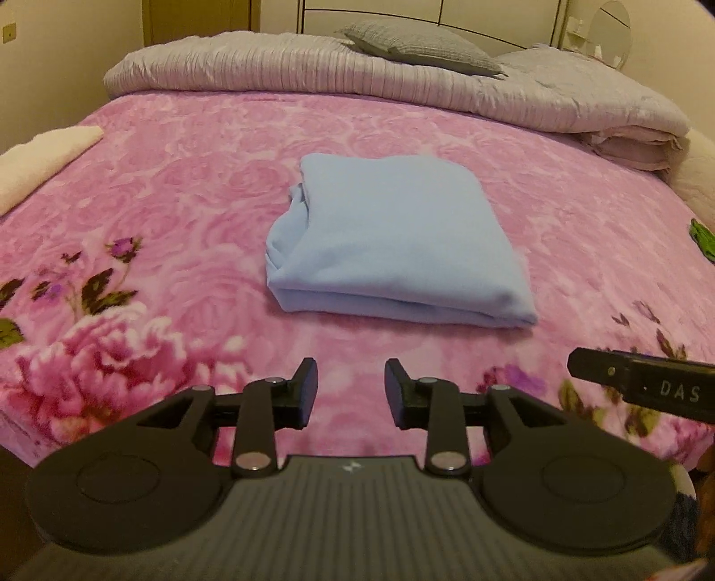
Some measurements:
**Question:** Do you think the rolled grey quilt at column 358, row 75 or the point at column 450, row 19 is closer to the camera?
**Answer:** The rolled grey quilt at column 358, row 75

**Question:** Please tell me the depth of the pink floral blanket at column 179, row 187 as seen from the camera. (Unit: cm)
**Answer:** Approx. 37.7 centimeters

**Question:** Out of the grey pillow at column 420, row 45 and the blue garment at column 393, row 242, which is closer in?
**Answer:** The blue garment

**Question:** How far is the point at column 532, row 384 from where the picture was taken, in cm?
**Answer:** Approx. 22.7 centimeters

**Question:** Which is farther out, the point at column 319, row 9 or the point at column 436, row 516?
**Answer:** The point at column 319, row 9

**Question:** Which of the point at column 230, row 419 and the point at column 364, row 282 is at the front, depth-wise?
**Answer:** The point at column 230, row 419

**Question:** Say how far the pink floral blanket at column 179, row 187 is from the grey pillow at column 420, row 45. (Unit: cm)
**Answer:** Approx. 69.6 centimeters

